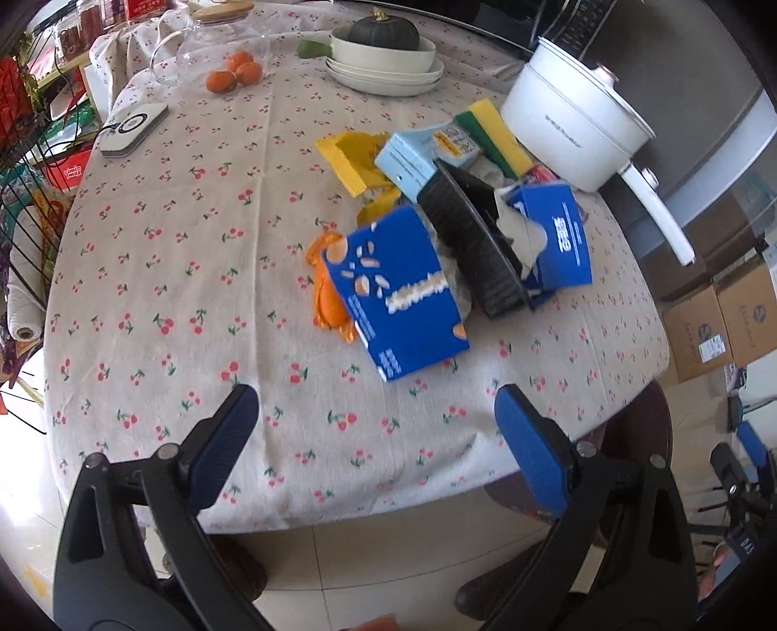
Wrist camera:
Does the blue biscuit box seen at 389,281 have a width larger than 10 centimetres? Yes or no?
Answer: no
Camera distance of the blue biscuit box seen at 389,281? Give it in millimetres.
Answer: 165 millimetres
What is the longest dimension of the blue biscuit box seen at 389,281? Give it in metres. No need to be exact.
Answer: 0.09 metres
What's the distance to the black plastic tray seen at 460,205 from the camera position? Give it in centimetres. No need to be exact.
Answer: 16 centimetres
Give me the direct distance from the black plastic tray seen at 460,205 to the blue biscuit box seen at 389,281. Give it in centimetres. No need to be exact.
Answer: 6 centimetres
